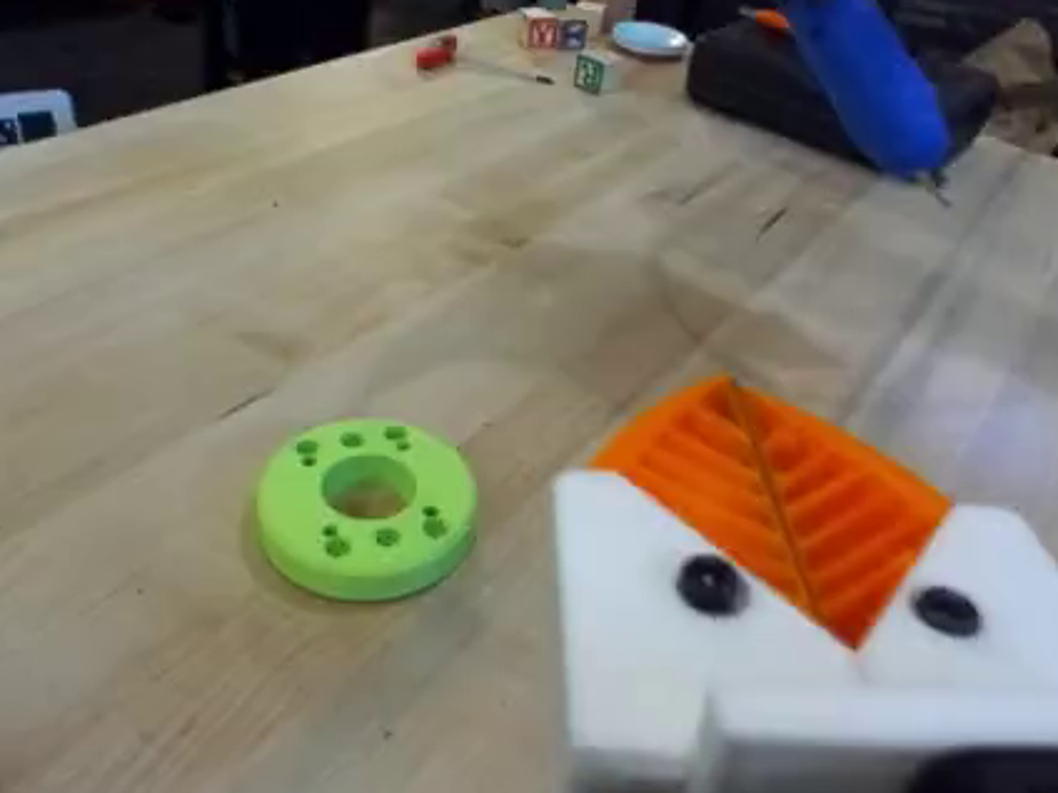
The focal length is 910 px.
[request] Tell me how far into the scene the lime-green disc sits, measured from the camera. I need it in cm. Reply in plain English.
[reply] From the viewpoint of this photo, the lime-green disc is 38.9 centimeters away.
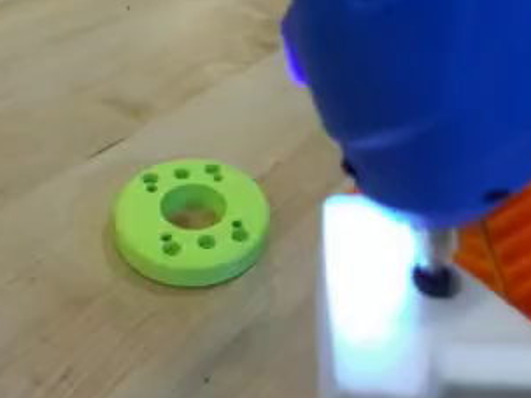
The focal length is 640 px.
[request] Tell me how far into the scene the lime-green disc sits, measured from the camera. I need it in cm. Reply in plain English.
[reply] From the viewpoint of this photo, the lime-green disc is 38.1 centimeters away.
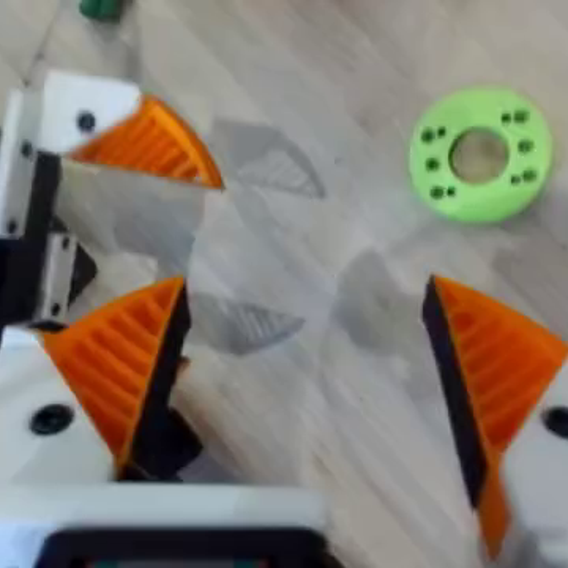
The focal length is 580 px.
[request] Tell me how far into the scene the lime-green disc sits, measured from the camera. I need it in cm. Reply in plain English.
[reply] From the viewpoint of this photo, the lime-green disc is 36.9 centimeters away.
